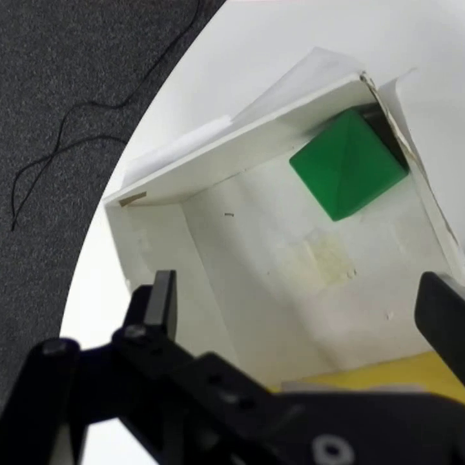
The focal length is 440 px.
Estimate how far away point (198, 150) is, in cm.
25.3
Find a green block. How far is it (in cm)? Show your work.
Position in the image: (347, 168)
Edge pixels: (311, 192), (380, 139)
Size in the image = √((380 − 311)² + (192 − 139)²) = 87 px
Physical size ≈ 4.9 cm
Distance = focal length × physical size ÷ size in the image = 440 × 4.9 ÷ 87 = 24.8 cm
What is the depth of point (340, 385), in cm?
30.8
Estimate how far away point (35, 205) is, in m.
1.491
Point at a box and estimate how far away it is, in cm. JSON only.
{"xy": [299, 281], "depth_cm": 33.6}
